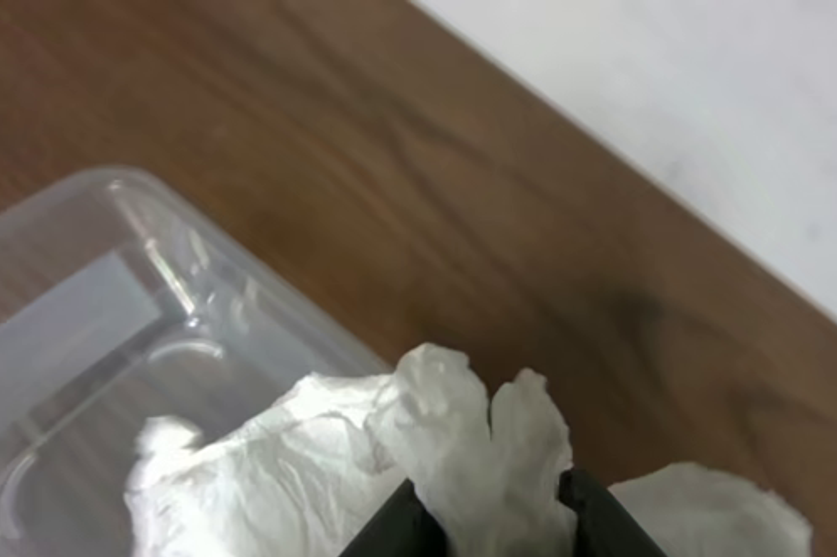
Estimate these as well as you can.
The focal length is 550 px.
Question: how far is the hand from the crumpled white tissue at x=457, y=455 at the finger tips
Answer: 16 millimeters

